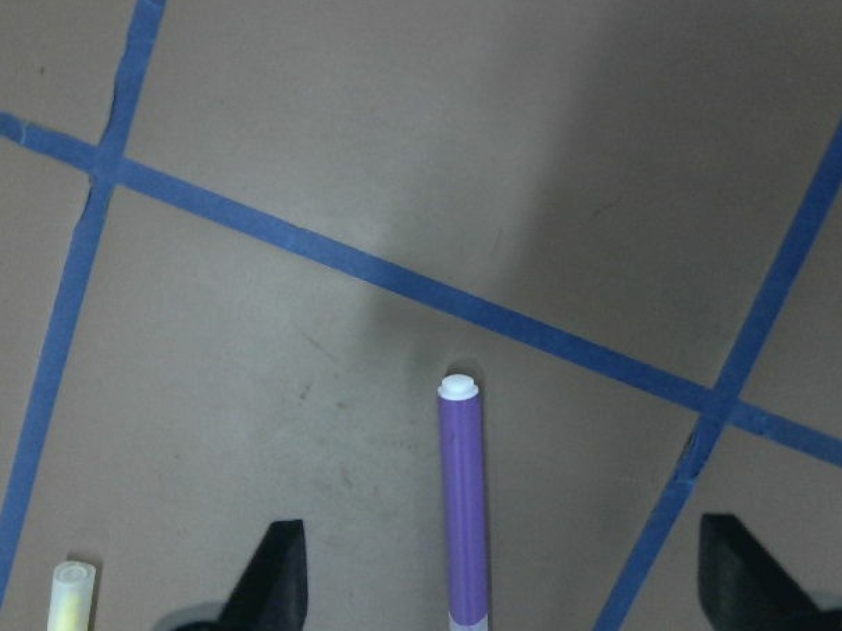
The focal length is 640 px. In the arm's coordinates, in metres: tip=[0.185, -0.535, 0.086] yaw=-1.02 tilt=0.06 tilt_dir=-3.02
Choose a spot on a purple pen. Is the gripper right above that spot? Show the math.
Purple pen: at (459, 391)
Where the gripper would land: (487, 413)
Error right in the picture ≈ -0.010 m
Error up in the picture ≈ 0.012 m
Picture right, in the arm's axes = (cos(yaw), sin(yaw)) = (cos(-1.02), sin(-1.02)) = (0.523, -0.852)
Picture up, in the arm's axes = (-sin(yaw), cos(yaw)) = (0.852, 0.523)
Move = error right × picture right + error up × picture up = -0.010 × (0.523, -0.852) + 0.012 × (0.852, 0.523) = (0.005, 0.015) m
Target = tip + move = (0.185, -0.535) + (0.005, 0.015) = (0.190, -0.520) m
Distance to move = √(0.005² + 0.015²) = 0.016 m
Lined up (within 0.02 m)? 0.016 < 0.02, so yes
